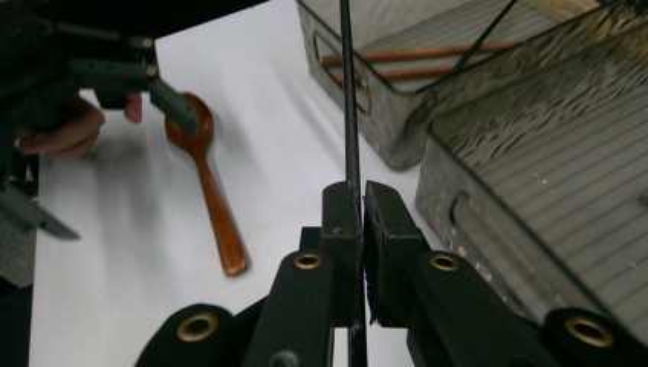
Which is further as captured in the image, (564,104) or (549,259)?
(564,104)

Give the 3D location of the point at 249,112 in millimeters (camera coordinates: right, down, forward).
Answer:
(-68, -66, 307)

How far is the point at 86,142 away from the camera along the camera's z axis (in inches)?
10.04

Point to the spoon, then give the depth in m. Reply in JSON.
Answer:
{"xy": [213, 196], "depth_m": 0.248}

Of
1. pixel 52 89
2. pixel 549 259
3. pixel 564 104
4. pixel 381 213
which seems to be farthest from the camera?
pixel 564 104

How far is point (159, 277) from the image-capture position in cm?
22.5

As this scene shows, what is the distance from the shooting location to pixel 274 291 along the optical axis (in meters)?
0.060

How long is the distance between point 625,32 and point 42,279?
41.2 cm

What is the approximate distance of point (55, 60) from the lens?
19.7 centimetres

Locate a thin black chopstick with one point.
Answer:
(350, 115)

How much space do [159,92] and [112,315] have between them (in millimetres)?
149

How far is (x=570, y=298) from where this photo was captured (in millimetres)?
125

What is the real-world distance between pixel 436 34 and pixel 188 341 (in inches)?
14.23

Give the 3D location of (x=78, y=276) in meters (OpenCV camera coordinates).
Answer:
(-0.173, 0.065, 0.233)

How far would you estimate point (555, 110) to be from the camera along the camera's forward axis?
0.232 metres

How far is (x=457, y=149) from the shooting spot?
8.16 inches

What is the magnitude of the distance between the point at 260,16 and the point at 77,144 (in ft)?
0.833

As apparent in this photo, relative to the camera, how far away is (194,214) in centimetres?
25.1

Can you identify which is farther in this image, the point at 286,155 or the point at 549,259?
the point at 286,155
